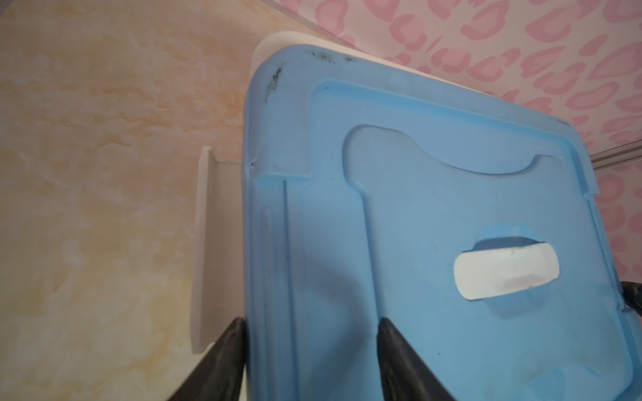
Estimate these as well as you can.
Along the camera's viewing axis, the spot at pixel 356,320 is 10.0 centimetres out.
The distance of the spot at pixel 388,225 from the spot at pixel 292,252 is about 5.4 centimetres.
The spot at pixel 442,239 and the spot at pixel 426,222 sit about 1.4 centimetres from each other.
Looking at the spot at pixel 292,252 and the spot at pixel 442,239, the camera sits closer to the spot at pixel 292,252.
